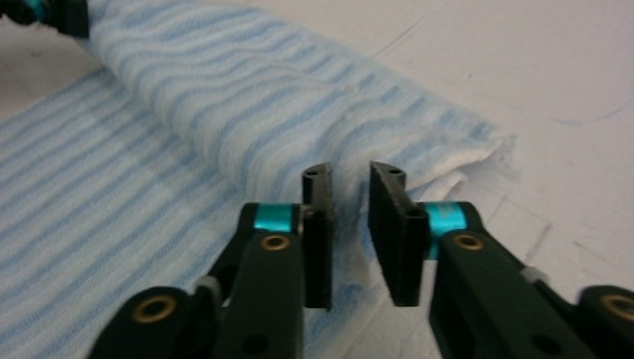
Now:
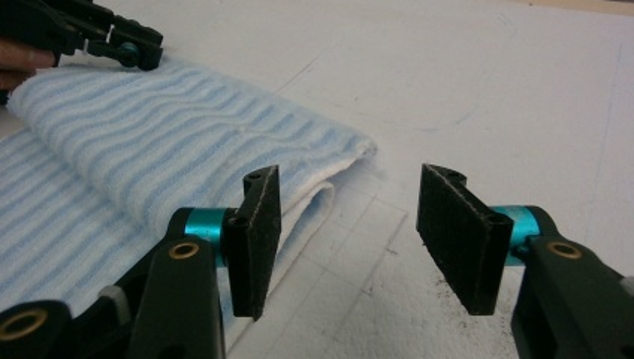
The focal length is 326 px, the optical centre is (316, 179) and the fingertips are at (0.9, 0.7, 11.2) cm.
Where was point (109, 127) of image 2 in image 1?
[192, 71]
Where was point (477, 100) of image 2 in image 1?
[632, 91]
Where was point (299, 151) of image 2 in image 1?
[421, 130]
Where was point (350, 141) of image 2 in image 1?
[477, 129]
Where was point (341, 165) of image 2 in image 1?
[479, 154]
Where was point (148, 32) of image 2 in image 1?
out of view
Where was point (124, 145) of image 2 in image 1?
[210, 90]
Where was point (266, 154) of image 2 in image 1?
[383, 125]
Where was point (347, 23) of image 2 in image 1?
out of view
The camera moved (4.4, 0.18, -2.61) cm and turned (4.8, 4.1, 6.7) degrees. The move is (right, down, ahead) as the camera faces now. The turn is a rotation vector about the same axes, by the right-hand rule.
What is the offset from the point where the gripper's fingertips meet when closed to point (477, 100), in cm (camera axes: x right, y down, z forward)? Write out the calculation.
In image 1: (632, 91)
Lens distortion: small
Corrected for the turn = (632, 91) rotated by (-4.8, -4.1, -6.7) degrees = (574, 92)
Shift in x = 574 − 477 = 97 px
Pixels from centre = 574 − 316 = 258 px
Depth = (focal length × move right − pixels from centre × move ahead) / shift = (326 × 4.4 − 258 × (-2.61)) / 97 = (1434.4 − (-673.38)) / 97 = 2107.78 / 97 = 21.7 cm
Right of the camera = (x − centre x) × depth / focal length = (477 − 316) × 21.7 / 326 = 10.7 cm
Down from the camera = (y − centre y) × depth / focal length = (100 − 179) × 21.7 / 326 = -5.3 cm
Offset = (right, down, depth) − fingertips = (10.7, -5.3, 21.7) − (0.9, 0.7, 11.2) = (9.8, -6.0, 10.5) cm
Between the fingers? no
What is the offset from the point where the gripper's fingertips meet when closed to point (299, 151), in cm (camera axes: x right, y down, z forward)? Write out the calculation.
In image 1: (421, 130)
Lens distortion: small
Corrected for the turn = (421, 130) rotated by (-4.8, -4.1, -6.7) degrees = (390, 148)
Shift in x = 390 − 299 = 91 px
Pixels from centre = 390 − 316 = 74 px
Depth = (focal length × move right − pixels from centre × move ahead) / shift = (326 × 4.4 − 74 × (-2.61)) / 91 = (1434.4 − (-193.14)) / 91 = 1627.54 / 91 = 17.9 cm
Right of the camera = (x − centre x) × depth / focal length = (299 − 316) × 17.9 / 326 = -0.9 cm
Down from the camera = (y − centre y) × depth / focal length = (151 − 179) × 17.9 / 326 = -1.5 cm
Offset = (right, down, depth) − fingertips = (-0.9, -1.5, 17.9) − (0.9, 0.7, 11.2) = (-1.8, -2.2, 6.7) cm
Between the fingers? no
